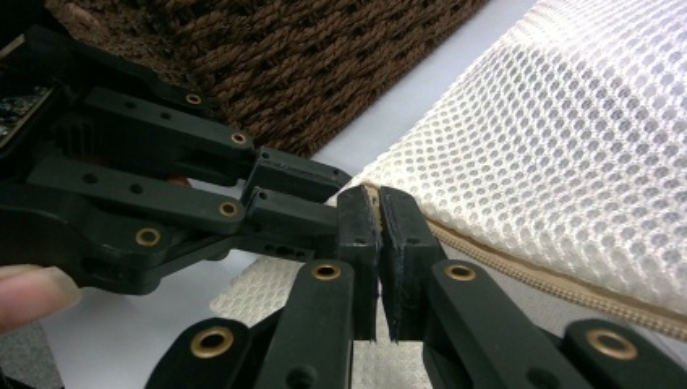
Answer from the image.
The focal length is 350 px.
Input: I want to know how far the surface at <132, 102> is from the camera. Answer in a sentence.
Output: The surface at <132, 102> appears at a camera distance of 4.1 in.
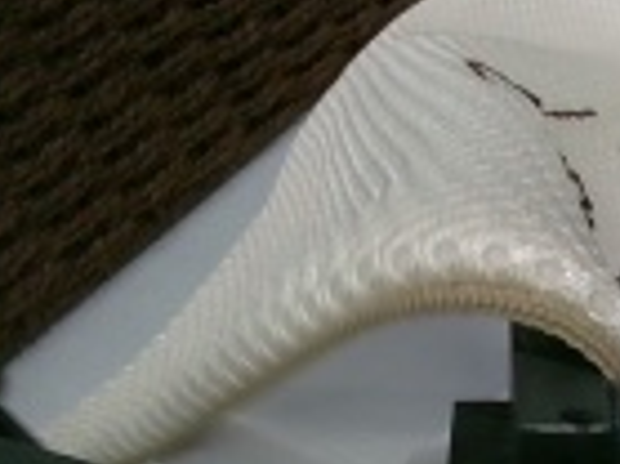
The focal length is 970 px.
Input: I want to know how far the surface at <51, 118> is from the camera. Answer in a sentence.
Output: The surface at <51, 118> appears at a camera distance of 11.5 in.
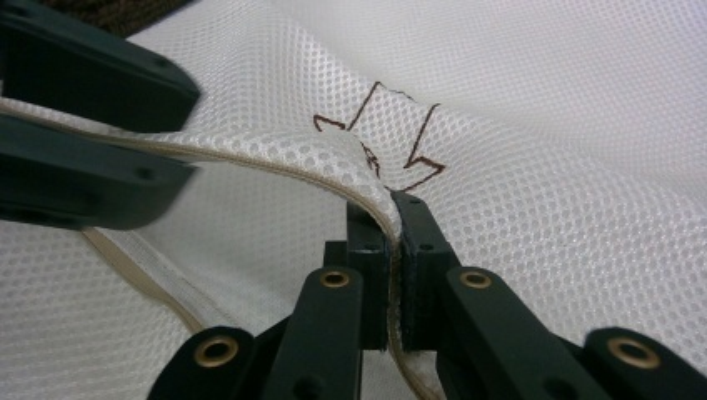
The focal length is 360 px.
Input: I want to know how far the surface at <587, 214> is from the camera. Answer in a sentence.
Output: The surface at <587, 214> appears at a camera distance of 5.4 in.
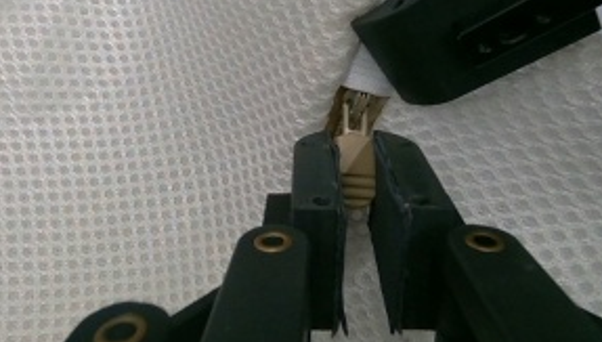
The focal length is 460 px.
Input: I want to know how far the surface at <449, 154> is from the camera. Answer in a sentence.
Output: The surface at <449, 154> appears at a camera distance of 5.0 in.
